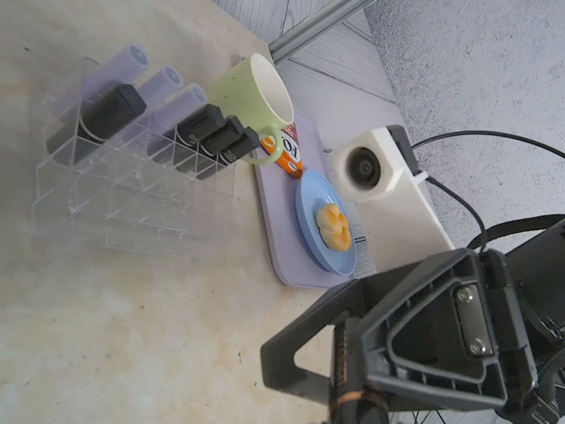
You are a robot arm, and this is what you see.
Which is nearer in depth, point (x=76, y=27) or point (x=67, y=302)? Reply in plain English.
Point (x=67, y=302) is the nearer one.
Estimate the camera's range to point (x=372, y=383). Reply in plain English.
About 9.4 centimeters.
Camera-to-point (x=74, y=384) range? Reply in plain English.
Approximately 24.8 centimeters.
